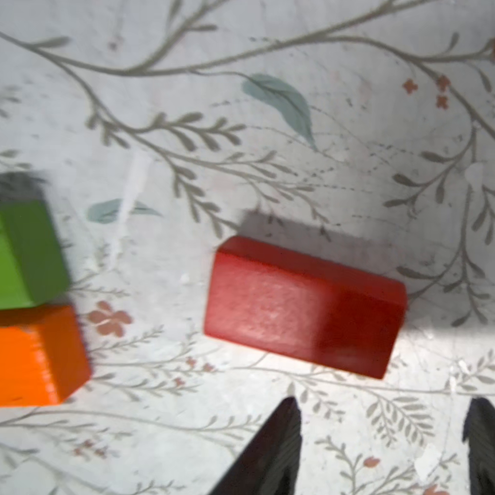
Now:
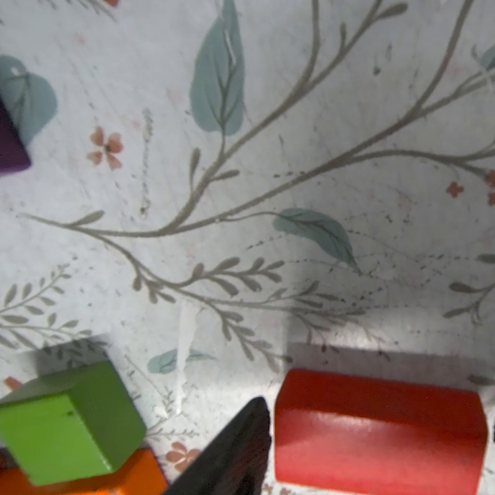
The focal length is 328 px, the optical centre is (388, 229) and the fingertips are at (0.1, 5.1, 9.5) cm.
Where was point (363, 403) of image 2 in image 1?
[299, 267]
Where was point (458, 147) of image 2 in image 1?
[418, 48]
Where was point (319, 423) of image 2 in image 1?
[253, 280]
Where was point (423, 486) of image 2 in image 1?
[340, 353]
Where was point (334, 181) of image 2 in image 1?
[305, 56]
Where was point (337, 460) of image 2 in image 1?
[265, 318]
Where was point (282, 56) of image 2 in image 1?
out of view
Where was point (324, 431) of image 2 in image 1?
[256, 288]
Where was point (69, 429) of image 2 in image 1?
out of view
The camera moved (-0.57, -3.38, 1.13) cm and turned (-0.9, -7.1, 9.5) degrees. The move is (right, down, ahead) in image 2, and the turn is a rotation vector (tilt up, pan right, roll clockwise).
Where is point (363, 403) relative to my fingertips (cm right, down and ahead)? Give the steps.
Match in image 1: (299, 267)
Lens distortion: small
Without the rotation = (299, 267) rotated by (0.9, 7.1, -9.5) degrees = (348, 271)
Disparity in y = 271 - 403 = -132 px
Pixels from centre = 271 - 229 = 42 px
Depth = (focal length * move down - pixels from centre * move ahead) / disparity = (328 * (-3.38) - 42 * 1.13) / (-132) = (-1108.64 - 47.46) / (-132) = -1156.1 / (-132) = 8.8 cm
Right of the camera ≈ -0.7 cm
Down from the camera ≈ 4.4 cm
From the fingertips = (right, down, depth) - fingertips = (-0.7, 4.4, 8.8) - (0.1, 5.1, 9.5) = (-0.8, -0.7, -0.7) cm
Would the fingertips close on that exact spot? yes
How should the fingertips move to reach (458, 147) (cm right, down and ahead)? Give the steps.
Match in image 1: (418, 48)
Lens distortion: small
Without the rotation = (418, 48) rotated by (0.9, 7.1, -9.5) degrees = (428, 33)
Disparity in y = 33 - 147 = -114 px
Pixels from centre = 33 - 229 = -196 px
Depth = (focal length * move down - pixels from centre * move ahead) / disparity = (328 * (-3.38) - (-196) * 1.13) / (-114) = (-1108.64 - (-221.48)) / (-114) = -887.16 / (-114) = 7.8 cm
Right of the camera ≈ 1.7 cm
Down from the camera ≈ -1.8 cm
From the fingertips = (right, down, depth) - fingertips = (1.7, -1.8, 7.8) - (0.1, 5.1, 9.5) = (1.6, -6.9, -1.7) cm
Would the fingertips close on that exact spot? no
